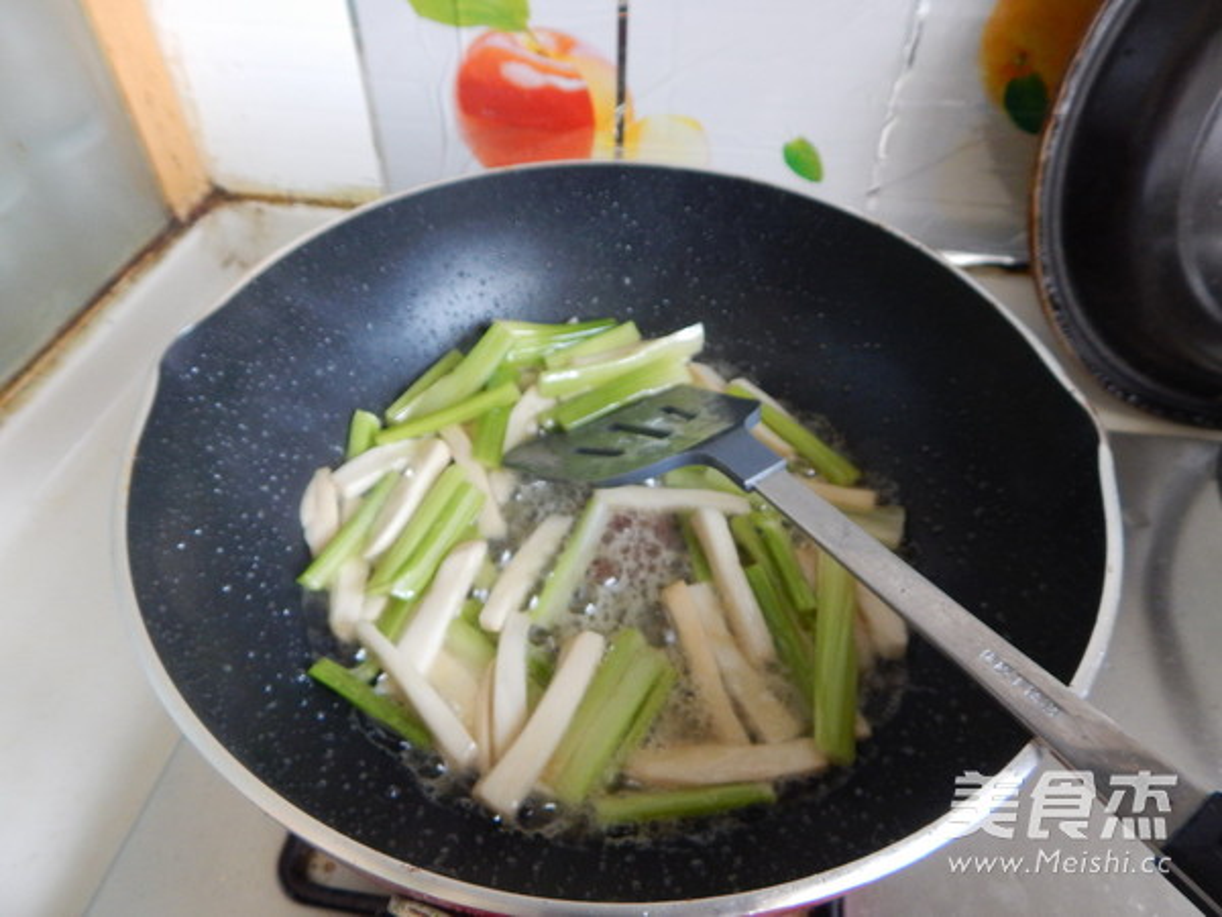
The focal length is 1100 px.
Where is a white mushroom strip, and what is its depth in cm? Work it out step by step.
Pixel: (724, 763)
Edge pixels: (624, 769), (825, 759)
Apparent size = √((825 − 624)² + (769 − 759)²) = 201 px
Real size ≈ 5.7 cm
Depth = focal length × real size / apparent size = 1100 × 5.7 / 201 = 31.2 cm
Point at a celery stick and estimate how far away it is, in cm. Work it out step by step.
Pixel: (836, 663)
Edge pixels: (829, 555), (838, 763)
Apparent size = √((838 − 829)² + (763 − 555)²) = 208 px
Real size ≈ 6.2 cm
Depth = focal length × real size / apparent size = 1100 × 6.2 / 208 = 32.8 cm
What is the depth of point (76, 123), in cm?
40.9
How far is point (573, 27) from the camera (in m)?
0.39
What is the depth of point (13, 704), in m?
0.35
